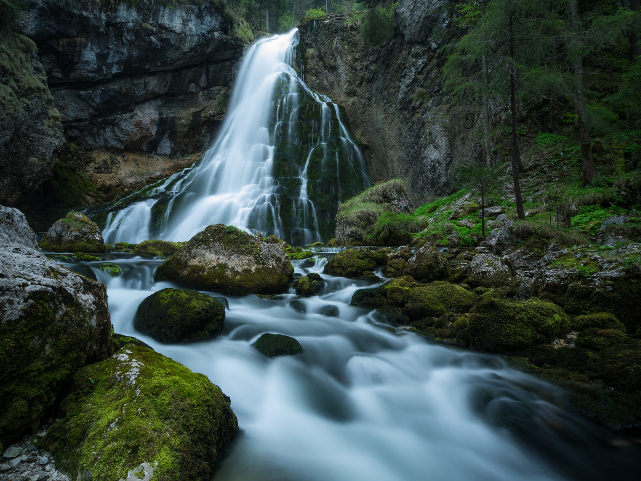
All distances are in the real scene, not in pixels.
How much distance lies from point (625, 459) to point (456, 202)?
14.3 m

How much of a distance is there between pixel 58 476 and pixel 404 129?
77.6ft

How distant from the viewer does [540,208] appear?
10.3 metres

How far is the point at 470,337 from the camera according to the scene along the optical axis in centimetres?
496

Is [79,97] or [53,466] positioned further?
[79,97]

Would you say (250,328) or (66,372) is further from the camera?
(250,328)

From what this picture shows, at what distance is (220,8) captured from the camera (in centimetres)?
2228

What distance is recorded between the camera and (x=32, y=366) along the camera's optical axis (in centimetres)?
212

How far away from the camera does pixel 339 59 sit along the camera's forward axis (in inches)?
1045

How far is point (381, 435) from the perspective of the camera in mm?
3371

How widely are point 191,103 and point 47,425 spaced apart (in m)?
28.1

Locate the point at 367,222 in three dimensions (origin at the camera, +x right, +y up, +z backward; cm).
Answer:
(222, 86, -1452)

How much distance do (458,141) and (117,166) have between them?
2414 centimetres

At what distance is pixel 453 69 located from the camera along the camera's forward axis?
11578 mm

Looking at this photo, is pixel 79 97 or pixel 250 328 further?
pixel 79 97

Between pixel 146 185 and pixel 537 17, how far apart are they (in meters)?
24.6

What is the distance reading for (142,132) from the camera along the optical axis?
23.7 meters

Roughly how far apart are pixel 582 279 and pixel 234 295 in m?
6.81

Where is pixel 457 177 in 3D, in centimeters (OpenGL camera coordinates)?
(474, 217, -1051)

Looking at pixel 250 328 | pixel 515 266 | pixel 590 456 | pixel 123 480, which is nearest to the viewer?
pixel 123 480

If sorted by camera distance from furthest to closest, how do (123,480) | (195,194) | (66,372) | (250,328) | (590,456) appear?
(195,194)
(250,328)
(590,456)
(66,372)
(123,480)

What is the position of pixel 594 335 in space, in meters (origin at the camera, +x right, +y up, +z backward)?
(3.98, -1.38, -4.42)

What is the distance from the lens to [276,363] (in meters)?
4.50
